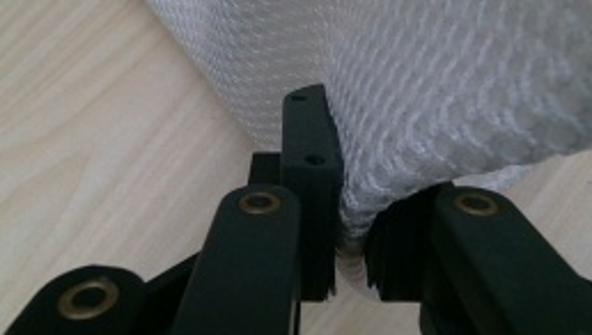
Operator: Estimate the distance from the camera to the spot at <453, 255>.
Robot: 0.069 metres
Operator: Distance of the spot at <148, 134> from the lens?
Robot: 0.178 metres
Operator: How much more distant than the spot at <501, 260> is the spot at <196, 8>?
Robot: 0.095 metres
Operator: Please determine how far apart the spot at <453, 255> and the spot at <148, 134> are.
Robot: 0.134 metres
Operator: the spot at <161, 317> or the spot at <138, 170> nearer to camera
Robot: The spot at <161, 317>
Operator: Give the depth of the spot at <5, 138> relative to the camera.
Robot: 0.182 metres
